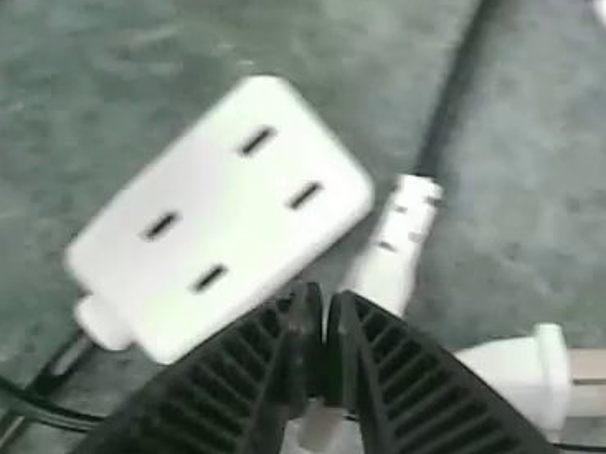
- dist the white two-prong plug seen at (388,241) to the white outlet socket seen at (222,213): 0.034 m
- the white two-prong plug seen at (388,241) camera depth: 0.149 m
- sensor-to-point (339,365) distance: 0.119 m
- distance from camera to the white outlet socket seen at (222,213): 0.138 m
- farther from camera (point (274,86) vs point (205,451)): Point (274,86)
- point (468,217) camera range: 0.151 m
